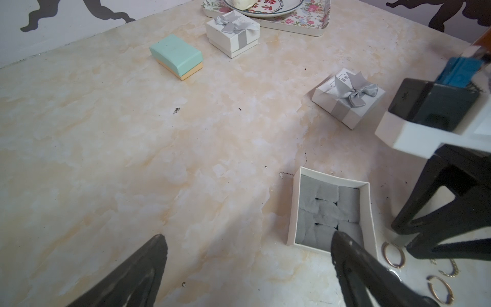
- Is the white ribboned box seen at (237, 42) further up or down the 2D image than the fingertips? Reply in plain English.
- The white ribboned box seen at (237, 42) is further up in the 2D image.
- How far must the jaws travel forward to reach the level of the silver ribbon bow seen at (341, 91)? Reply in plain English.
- The silver ribbon bow seen at (341, 91): 19.0 cm.
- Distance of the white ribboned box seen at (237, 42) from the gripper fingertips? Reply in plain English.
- Roughly 32.1 cm.
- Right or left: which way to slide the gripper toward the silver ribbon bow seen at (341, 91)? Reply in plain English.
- The answer is right.
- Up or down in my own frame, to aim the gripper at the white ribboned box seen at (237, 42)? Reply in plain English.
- Move up.
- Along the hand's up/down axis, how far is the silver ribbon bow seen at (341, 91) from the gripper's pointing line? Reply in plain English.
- About 4.3 cm up.
